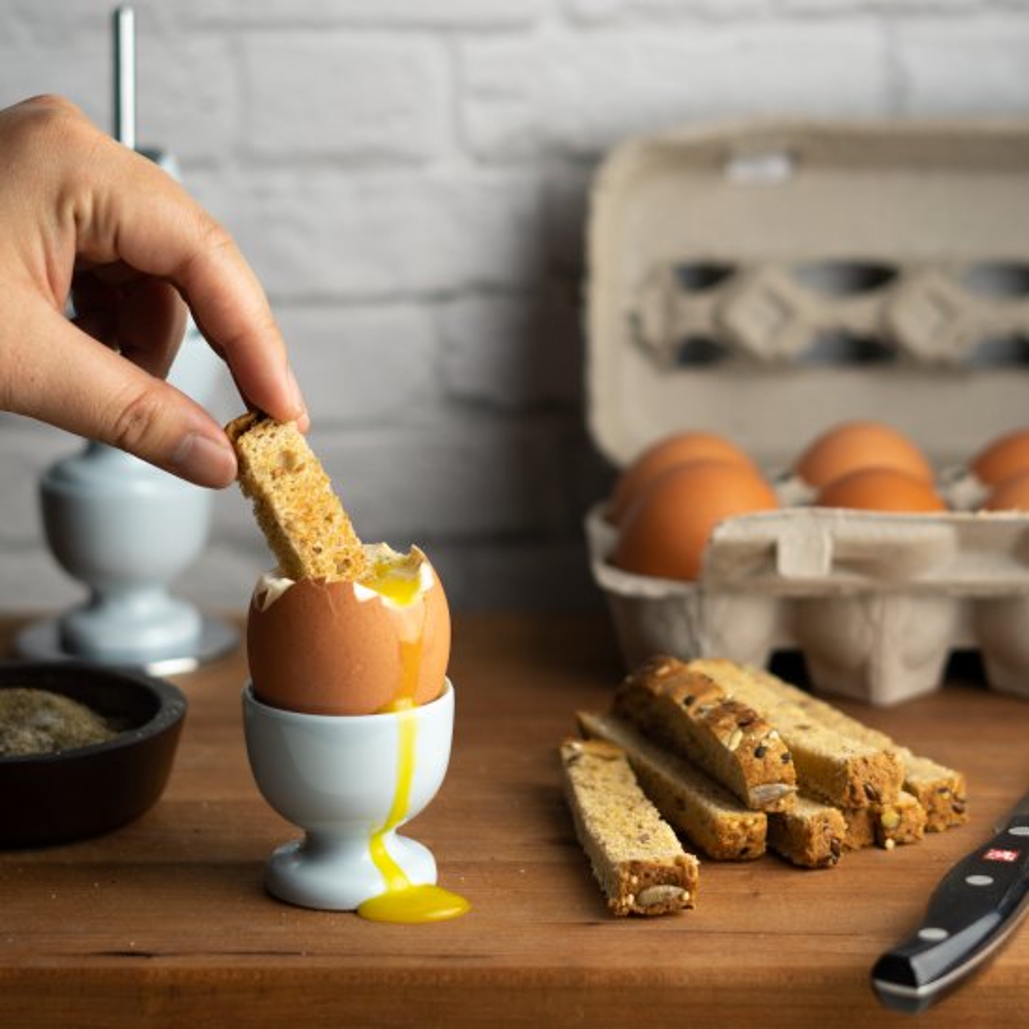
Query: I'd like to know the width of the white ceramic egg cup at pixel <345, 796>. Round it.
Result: 4 centimeters
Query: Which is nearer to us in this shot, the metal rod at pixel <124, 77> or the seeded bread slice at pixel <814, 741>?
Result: Looks like the seeded bread slice.
